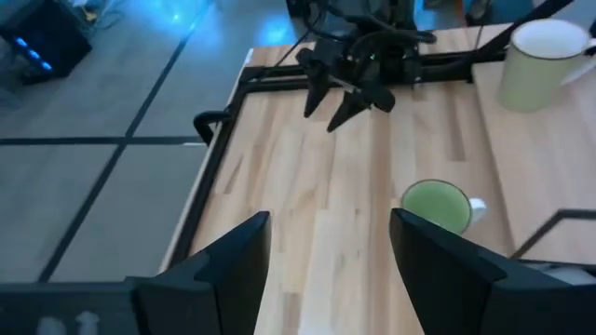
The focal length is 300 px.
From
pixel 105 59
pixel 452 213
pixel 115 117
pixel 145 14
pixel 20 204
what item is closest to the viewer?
pixel 452 213

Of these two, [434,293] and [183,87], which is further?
[183,87]

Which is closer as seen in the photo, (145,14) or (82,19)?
(82,19)

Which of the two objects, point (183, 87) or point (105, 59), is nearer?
point (183, 87)

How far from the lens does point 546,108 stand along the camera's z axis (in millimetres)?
518

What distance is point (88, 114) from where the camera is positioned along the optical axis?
92.58 inches

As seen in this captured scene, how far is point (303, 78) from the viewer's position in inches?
29.69

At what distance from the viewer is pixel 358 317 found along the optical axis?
0.437 metres

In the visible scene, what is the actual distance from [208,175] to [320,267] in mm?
307

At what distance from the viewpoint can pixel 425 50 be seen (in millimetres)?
727

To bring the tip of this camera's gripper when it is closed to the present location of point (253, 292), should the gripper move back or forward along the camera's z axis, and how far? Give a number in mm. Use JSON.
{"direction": "back", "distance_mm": 27}

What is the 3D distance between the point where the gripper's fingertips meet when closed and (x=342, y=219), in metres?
0.432

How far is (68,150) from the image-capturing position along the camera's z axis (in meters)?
2.155

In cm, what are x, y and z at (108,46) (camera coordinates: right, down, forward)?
(-189.9, -121.9, 294.3)

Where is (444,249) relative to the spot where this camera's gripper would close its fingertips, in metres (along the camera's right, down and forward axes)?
(0.025, 0.000, -0.037)

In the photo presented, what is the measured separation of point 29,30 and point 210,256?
11.067ft

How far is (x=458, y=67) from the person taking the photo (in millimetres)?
649

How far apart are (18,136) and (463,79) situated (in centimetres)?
311.7

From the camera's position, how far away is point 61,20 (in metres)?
2.596

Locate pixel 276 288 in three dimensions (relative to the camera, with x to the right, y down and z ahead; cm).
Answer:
(-4.0, 19.1, 48.5)

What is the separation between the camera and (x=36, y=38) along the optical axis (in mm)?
2454

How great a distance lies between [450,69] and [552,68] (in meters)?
0.235

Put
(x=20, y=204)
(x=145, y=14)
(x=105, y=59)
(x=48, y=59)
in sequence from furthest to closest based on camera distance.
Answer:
(x=145, y=14) > (x=105, y=59) > (x=48, y=59) > (x=20, y=204)

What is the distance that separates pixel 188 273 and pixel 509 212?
49.4 centimetres

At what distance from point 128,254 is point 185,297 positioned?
1.801m

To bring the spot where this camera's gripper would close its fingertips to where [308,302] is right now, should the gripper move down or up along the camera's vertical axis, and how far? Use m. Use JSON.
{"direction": "down", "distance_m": 0.185}

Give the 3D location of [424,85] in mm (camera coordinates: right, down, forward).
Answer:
(277, -193, 677)
